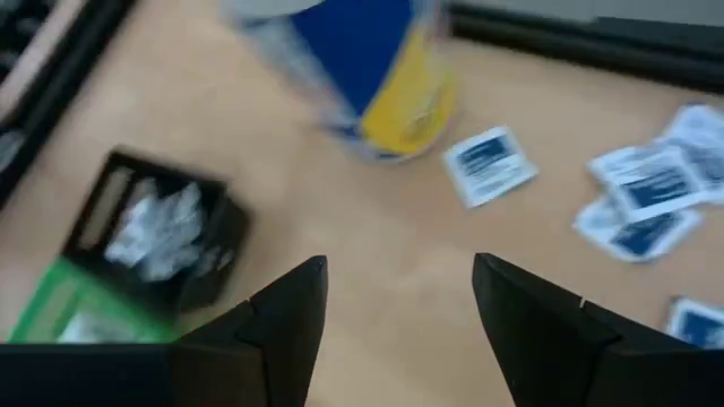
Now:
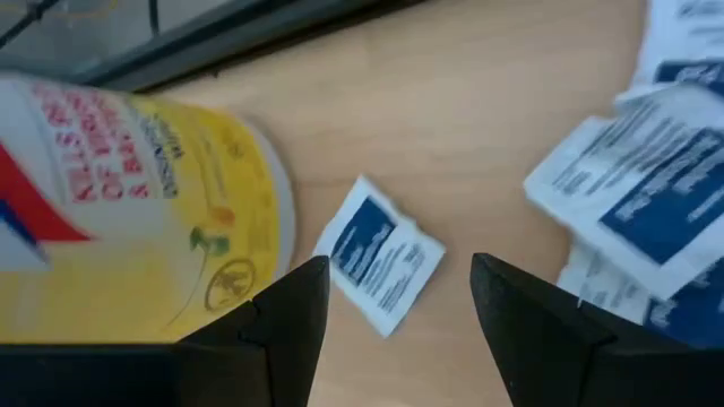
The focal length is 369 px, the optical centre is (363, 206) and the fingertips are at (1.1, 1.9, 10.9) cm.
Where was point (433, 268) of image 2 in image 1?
[524, 179]
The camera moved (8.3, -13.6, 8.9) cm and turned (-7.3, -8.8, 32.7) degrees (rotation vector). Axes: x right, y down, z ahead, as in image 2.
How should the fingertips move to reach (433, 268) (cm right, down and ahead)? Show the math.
Match in image 1: (524, 179)
Lens distortion: small
With the camera's turn undone = (524, 179) rotated by (7.3, 8.8, -32.7) degrees = (541, 19)
Parallax in y = 19 − 268 = -249 px
Pixels from centre = 19 − 206 = -187 px
Depth = (focal length × move down − pixels from centre × move ahead) / parallax = (369 × (-13.6) − (-187) × 8.9) / (-249) = (-5018.4 − (-1664.3)) / (-249) = -3354.1 / (-249) = 13.5 cm
Right of the camera = (x − centre x) × depth / focal length = (433 − 363) × 13.5 / 369 = 2.6 cm
Down from the camera = (y − centre y) × depth / focal length = (268 − 206) × 13.5 / 369 = 2.3 cm
Offset = (right, down, depth) − fingertips = (2.6, 2.3, 13.5) − (1.1, 1.9, 10.9) = (1.5, 0.4, 2.6) cm
Between the fingers? no
